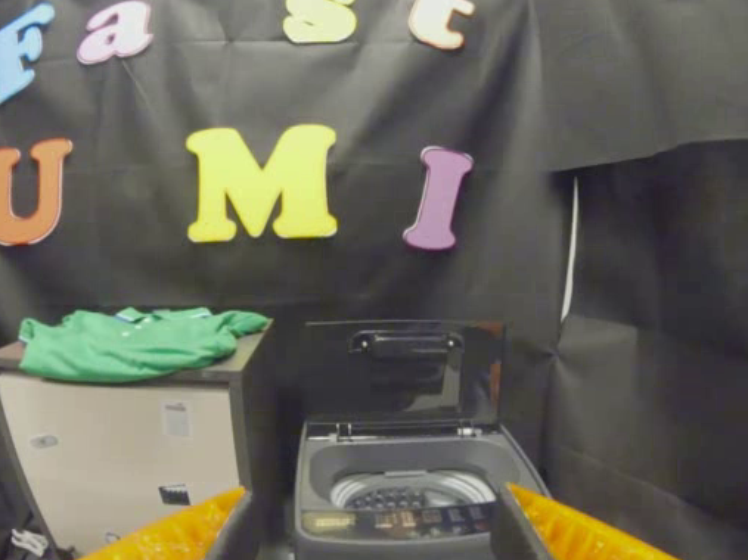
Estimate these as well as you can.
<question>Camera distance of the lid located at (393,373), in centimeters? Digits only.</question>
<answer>83.5</answer>
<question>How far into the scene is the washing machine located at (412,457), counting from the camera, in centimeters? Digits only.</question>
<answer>81.9</answer>
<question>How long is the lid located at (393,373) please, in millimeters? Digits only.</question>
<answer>361</answer>
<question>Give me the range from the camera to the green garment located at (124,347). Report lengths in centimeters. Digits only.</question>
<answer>55.5</answer>
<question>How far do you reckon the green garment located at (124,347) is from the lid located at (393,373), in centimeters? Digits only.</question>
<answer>45.8</answer>
